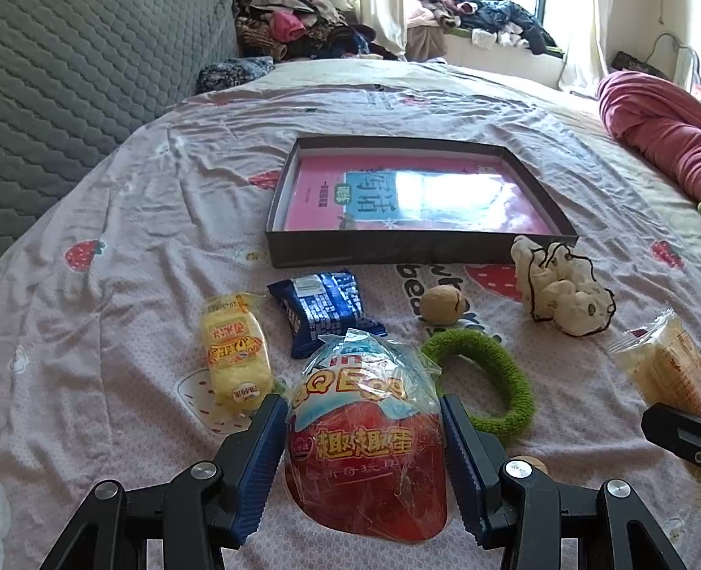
### Find the depth of the spot at (451, 283). I need it in centimeters. Roughly is fine. Number only.
29

### Find the depth of the spot at (102, 181). I need it in centimeters. Roughly is fine. Number only.
45

### Find the depth of the spot at (286, 437). I need it in centimeters. Roughly is fine. Number only.
10

### Find the depth of the spot at (272, 26). I need it in centimeters. Roughly is fine. Number only.
138

### Find the depth of the spot at (634, 132). I need it in centimeters. Roughly is fine. Number only.
65

### Find the depth of the spot at (447, 375). I need it in centimeters. Roughly is fine. Number only.
22

### Distance, the spot at (160, 382) to the spot at (286, 437) (centimeters)? Roughly is fine. Number only.
15

### Please compute the straight-line distance between the spot at (451, 283) and the spot at (272, 26). I need it in centimeters. Roughly is fine. Number only.
177

